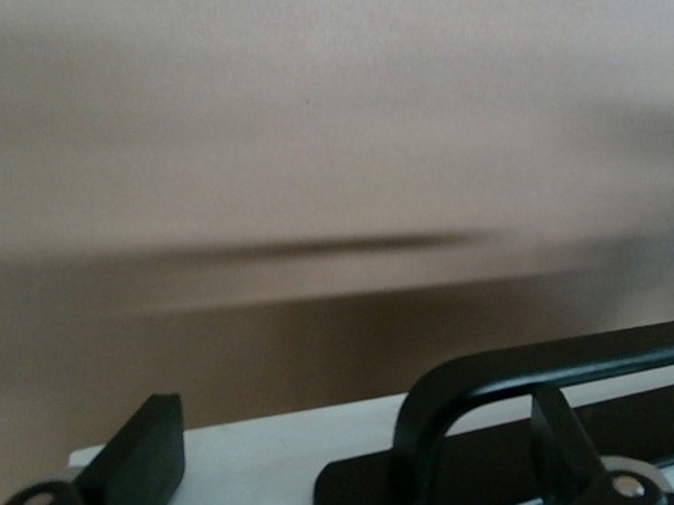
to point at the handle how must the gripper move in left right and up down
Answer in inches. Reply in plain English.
The planar move that aligns the end effector with the handle is 1.1in right and 0.4in up.
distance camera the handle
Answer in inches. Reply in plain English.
The distance from the camera to the handle is 6.0in.
